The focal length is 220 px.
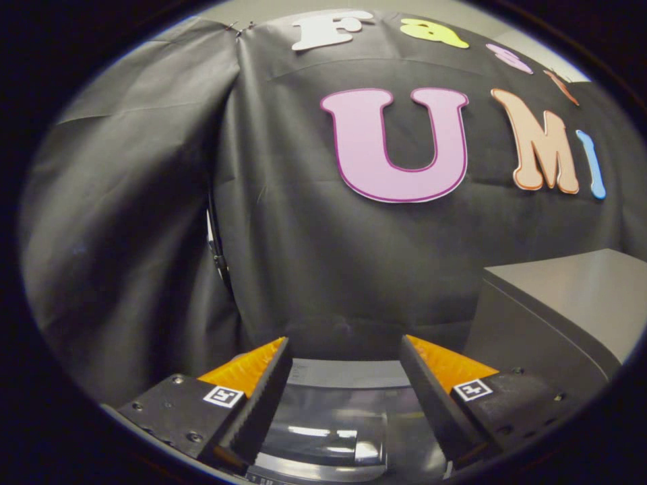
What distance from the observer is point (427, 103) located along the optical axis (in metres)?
0.33

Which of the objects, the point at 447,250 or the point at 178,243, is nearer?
the point at 178,243

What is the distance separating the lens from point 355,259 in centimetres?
44.5

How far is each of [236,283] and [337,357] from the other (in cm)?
32.4

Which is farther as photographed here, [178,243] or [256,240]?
[256,240]

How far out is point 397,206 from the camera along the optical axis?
407 mm

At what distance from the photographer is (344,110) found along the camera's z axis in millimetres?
379

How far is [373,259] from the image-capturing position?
0.44m

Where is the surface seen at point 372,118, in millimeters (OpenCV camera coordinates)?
(90, -288, 372)

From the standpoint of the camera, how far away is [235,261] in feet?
1.45

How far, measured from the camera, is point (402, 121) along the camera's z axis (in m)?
0.36

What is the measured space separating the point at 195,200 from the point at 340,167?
301mm

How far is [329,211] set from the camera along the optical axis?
0.44 metres

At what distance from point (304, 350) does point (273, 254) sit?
294 mm

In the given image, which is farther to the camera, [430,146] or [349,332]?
[349,332]

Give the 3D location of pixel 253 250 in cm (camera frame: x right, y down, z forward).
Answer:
(-14.6, 1.7, 44.2)

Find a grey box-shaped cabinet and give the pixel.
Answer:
(575, 303)

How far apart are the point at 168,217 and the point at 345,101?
433 millimetres

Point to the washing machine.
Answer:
[342,374]

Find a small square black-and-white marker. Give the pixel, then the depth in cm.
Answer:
[223,396], 6.1 cm
